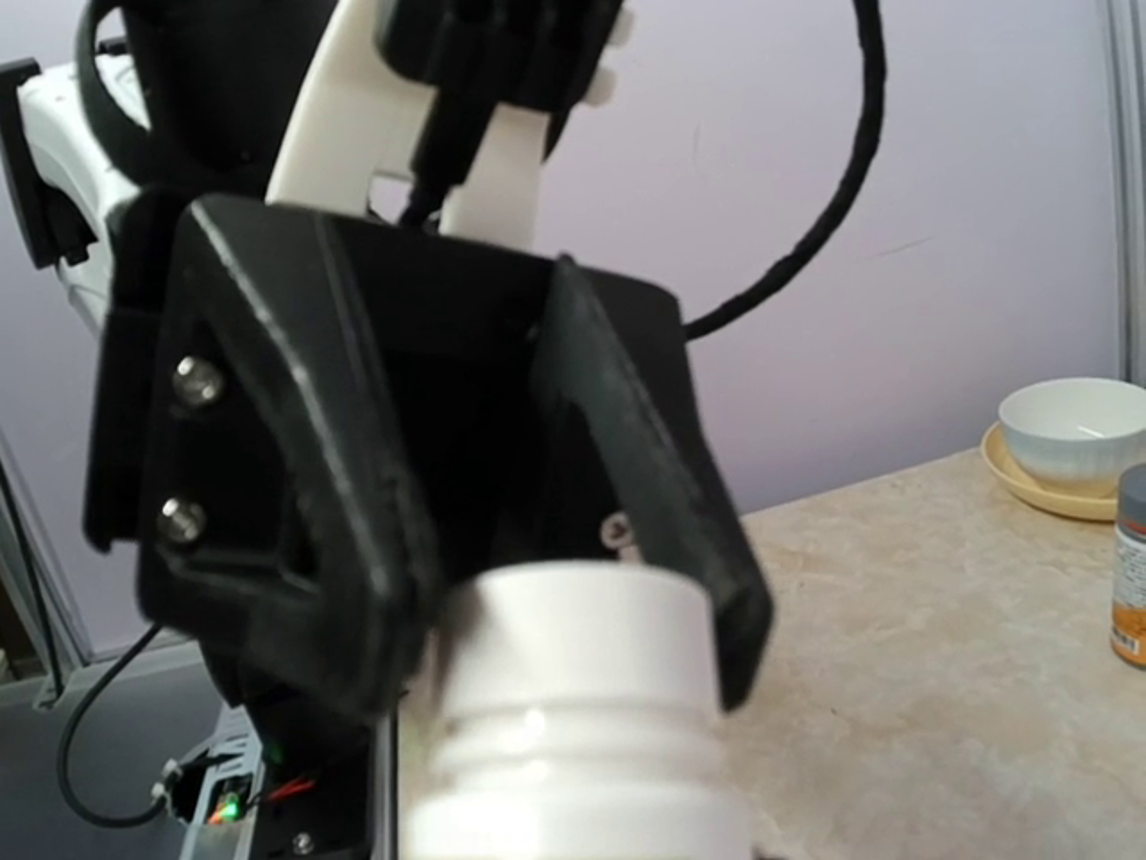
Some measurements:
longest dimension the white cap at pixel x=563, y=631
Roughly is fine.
3 centimeters.
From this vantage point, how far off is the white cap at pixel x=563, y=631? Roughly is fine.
8 centimeters.
